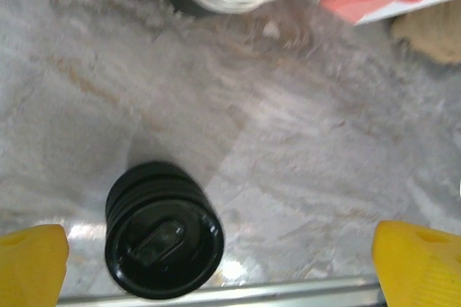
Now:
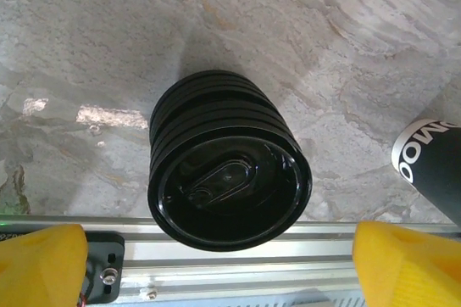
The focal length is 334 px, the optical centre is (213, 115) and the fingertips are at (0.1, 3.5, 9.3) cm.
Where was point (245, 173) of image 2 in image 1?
[177, 231]
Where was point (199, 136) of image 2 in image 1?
[141, 202]
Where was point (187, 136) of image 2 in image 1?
[132, 204]
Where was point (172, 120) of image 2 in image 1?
[121, 198]
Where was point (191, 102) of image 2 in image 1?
[134, 183]
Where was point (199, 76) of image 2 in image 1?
[141, 166]
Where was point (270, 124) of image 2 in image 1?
[192, 191]
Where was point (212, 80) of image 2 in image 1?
[151, 168]
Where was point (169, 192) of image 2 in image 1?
[121, 252]
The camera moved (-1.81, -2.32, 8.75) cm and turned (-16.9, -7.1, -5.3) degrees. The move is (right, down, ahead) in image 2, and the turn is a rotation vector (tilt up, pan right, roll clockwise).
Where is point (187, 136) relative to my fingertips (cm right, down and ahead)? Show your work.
In image 1: (132, 204)
Lens distortion: small
Corrected for the turn = (132, 204) rotated by (16.9, 7.1, 5.3) degrees = (174, 97)
Parallax in y = 97 − 136 = -39 px
Pixels from centre = 97 − 115 = -18 px
Depth = (focal length × move down − pixels from centre × move ahead) / parallax = (334 × (-2.32) − (-18) × 8.75) / (-39) = (-774.88 − (-157.5)) / (-39) = -617.38 / (-39) = 15.8 cm
Right of the camera = (x − centre x) × depth / focal length = (187 − 213) × 15.8 / 334 = -1.2 cm
Down from the camera = (y − centre y) × depth / focal length = (136 − 115) × 15.8 / 334 = 1.0 cm
From the fingertips = (right, down, depth) − fingertips = (-1.2, 1.0, 15.8) − (0.1, 3.5, 9.3) = (-1.3, -2.5, 6.5) cm
Is that point where the fingertips would close? no
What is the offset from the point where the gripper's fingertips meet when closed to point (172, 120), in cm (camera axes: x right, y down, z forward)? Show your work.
In image 1: (121, 198)
Lens distortion: small
Corrected for the turn = (121, 198) rotated by (16.9, 7.1, 5.3) degrees = (164, 91)
Parallax in y = 91 − 120 = -29 px
Pixels from centre = 91 − 115 = -24 px
Depth = (focal length × move down − pixels from centre × move ahead) / parallax = (334 × (-2.32) − (-24) × 8.75) / (-29) = (-774.88 − (-210)) / (-29) = -564.88 / (-29) = 19.5 cm
Right of the camera = (x − centre x) × depth / focal length = (172 − 213) × 19.5 / 334 = -2.4 cm
Down from the camera = (y − centre y) × depth / focal length = (120 − 115) × 19.5 / 334 = 0.3 cm
From the fingertips = (right, down, depth) − fingertips = (-2.4, 0.3, 19.5) − (0.1, 3.5, 9.3) = (-2.5, -3.2, 10.2) cm
Is that point where the fingertips would close? no
